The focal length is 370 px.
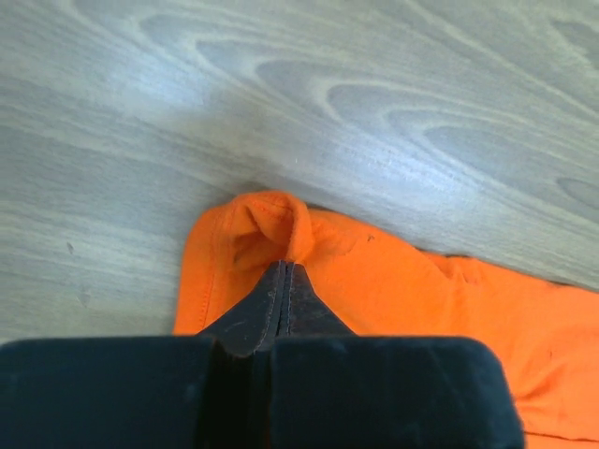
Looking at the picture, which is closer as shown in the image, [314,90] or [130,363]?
[130,363]

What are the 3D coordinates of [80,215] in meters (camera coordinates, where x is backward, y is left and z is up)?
(-0.169, 0.103, 0.007)

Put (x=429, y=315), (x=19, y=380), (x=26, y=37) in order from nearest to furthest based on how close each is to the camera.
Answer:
(x=19, y=380) → (x=26, y=37) → (x=429, y=315)

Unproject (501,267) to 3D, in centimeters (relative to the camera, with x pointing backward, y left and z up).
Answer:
(-22.3, -12.2, -2.3)

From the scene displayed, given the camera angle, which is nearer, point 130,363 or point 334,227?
point 130,363

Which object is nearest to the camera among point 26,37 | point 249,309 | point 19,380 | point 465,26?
point 19,380

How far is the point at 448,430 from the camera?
2.9 centimetres

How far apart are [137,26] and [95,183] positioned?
71mm

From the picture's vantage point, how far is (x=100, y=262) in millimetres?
176

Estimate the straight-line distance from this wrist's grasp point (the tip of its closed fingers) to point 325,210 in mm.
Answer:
54

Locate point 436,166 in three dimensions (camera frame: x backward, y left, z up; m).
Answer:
(-0.199, -0.073, 0.034)

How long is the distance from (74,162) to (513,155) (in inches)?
8.96

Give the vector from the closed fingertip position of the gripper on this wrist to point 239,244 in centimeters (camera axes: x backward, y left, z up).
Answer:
(-3.0, 2.5, 0.9)

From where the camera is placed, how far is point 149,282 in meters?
0.184

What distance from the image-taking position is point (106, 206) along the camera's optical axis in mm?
170

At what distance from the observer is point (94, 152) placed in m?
0.163

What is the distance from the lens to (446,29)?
181mm

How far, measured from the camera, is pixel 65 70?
15.2 centimetres

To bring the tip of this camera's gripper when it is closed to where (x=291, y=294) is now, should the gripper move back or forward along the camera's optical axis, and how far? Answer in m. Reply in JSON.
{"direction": "back", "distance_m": 0.044}

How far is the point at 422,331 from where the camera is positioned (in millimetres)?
213

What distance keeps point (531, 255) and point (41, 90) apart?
27.7 centimetres

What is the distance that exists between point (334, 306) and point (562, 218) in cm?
15.7

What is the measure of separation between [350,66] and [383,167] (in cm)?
5.3

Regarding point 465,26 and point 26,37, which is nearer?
point 26,37

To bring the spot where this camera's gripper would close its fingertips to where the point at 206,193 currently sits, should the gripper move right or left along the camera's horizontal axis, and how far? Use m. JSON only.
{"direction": "left", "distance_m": 0.041}

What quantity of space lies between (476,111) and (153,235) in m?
0.180

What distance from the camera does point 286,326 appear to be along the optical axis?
0.270ft
